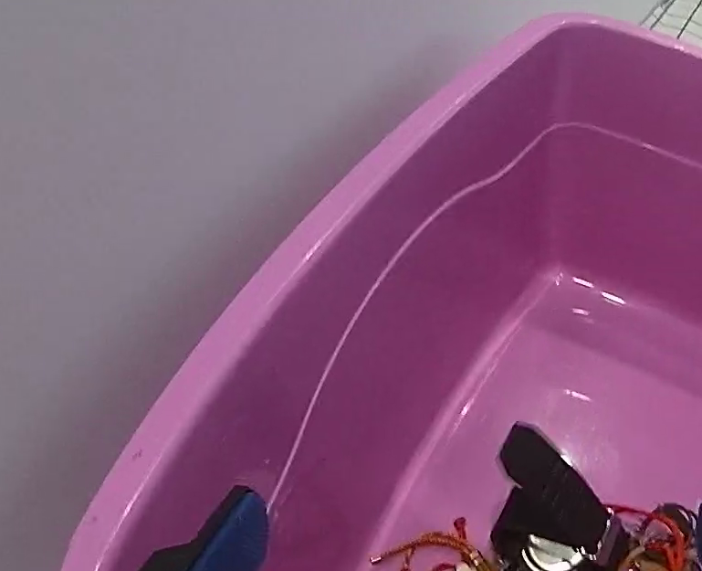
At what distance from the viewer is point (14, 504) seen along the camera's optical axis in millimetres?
154

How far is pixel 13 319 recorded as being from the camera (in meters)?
0.139

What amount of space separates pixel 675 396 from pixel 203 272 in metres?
0.277

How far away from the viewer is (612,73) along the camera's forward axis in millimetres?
256

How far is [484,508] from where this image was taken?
276 millimetres

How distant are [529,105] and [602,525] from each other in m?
0.200

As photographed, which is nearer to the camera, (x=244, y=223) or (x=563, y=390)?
(x=244, y=223)

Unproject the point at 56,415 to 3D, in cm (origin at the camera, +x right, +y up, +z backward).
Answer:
(-9.9, -3.9, -16.3)

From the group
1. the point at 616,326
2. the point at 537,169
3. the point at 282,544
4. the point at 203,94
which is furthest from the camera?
the point at 616,326

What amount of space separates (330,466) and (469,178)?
5.27 inches

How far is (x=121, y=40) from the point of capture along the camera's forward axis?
0.134m

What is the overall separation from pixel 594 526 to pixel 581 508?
0.052 feet

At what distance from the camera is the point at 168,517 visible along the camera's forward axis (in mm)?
135

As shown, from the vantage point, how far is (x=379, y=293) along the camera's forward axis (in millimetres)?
206

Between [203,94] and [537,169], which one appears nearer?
[203,94]

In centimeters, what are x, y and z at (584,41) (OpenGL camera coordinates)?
(11.3, 13.0, -25.3)

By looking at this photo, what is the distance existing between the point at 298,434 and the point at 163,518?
6.3 centimetres

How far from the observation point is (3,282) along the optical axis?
0.435 feet

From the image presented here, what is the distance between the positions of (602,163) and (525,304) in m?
0.107

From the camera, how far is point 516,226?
0.304 metres

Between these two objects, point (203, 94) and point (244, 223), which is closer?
point (203, 94)

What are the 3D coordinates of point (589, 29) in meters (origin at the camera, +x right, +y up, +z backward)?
(0.114, 0.135, -0.248)

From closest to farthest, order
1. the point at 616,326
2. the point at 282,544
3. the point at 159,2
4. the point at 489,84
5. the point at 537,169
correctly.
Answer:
the point at 159,2
the point at 282,544
the point at 489,84
the point at 537,169
the point at 616,326
